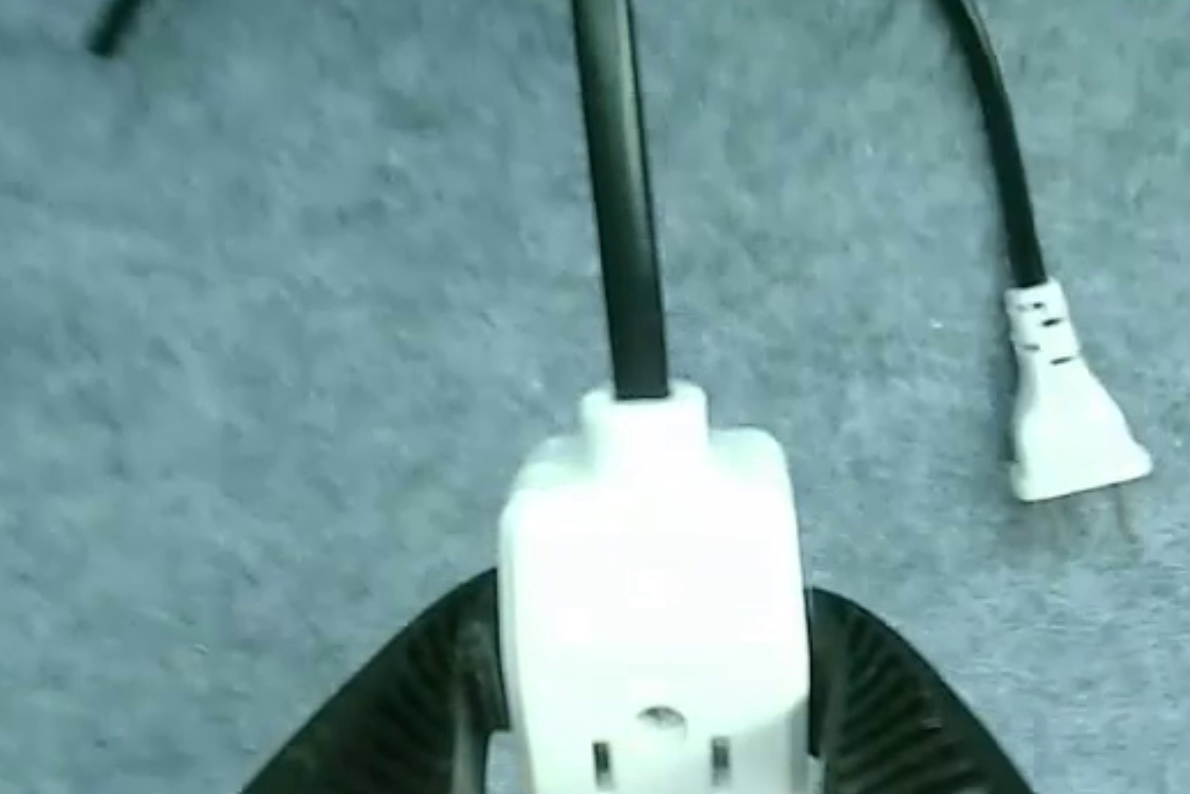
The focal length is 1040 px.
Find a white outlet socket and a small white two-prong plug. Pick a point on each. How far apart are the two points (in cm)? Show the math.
White outlet socket: pixel (654, 652), depth ≈ 11.0 cm
Small white two-prong plug: pixel (1069, 410), depth ≈ 19.4 cm
Gap across the image ≈ 7.9 cm
Depth gap = 19.4 - 11.0 = 8.4 cm
Straight-line distance = √(gap across the image² + depth gap²) = √(7.9² + 8.4²) = 11.5 cm
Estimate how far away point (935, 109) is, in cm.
17.5
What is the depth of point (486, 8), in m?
0.17
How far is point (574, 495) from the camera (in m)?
0.11
